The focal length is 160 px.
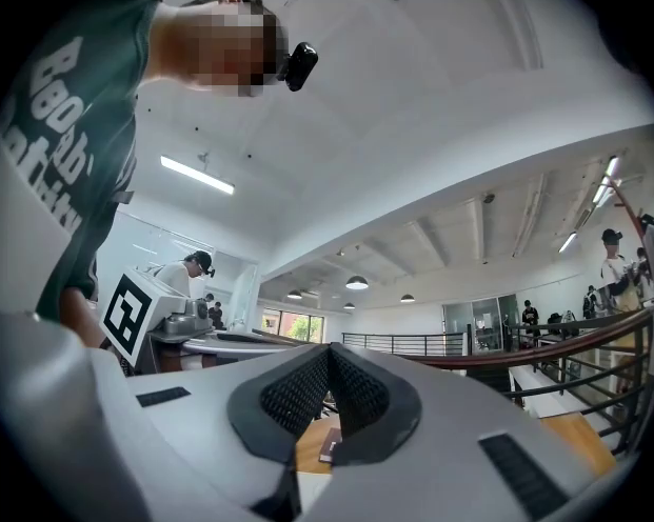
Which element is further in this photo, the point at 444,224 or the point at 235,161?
the point at 444,224

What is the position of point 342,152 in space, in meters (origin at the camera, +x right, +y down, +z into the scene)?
(0.256, -1.821, 2.351)

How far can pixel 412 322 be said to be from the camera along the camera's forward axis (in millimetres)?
5627

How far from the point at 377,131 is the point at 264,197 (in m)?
2.530

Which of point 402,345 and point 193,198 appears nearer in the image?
point 193,198

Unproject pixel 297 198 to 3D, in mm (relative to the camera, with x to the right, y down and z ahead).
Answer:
(-611, -1296, 3141)

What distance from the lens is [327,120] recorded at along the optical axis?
74.33 inches

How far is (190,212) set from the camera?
8.580ft

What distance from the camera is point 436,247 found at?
430.6 cm

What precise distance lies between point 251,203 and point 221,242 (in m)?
1.127

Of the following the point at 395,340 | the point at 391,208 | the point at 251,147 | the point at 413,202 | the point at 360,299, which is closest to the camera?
the point at 413,202

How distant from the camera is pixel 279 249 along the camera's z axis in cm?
307.2

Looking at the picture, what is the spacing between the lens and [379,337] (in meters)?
6.311

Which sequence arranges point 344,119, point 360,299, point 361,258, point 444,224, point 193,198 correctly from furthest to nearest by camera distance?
point 360,299
point 361,258
point 444,224
point 193,198
point 344,119

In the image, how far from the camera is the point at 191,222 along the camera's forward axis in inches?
102.40

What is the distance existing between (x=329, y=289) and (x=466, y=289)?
528.5cm

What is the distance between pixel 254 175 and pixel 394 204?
2683 millimetres

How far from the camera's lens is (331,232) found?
1898 mm

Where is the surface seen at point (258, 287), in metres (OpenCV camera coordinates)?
(-1.454, 0.567, 3.203)

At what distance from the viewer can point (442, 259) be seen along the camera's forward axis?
478.8 centimetres

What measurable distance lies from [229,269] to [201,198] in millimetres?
1715

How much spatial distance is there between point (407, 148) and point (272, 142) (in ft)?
6.817

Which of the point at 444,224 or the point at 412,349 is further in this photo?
the point at 412,349
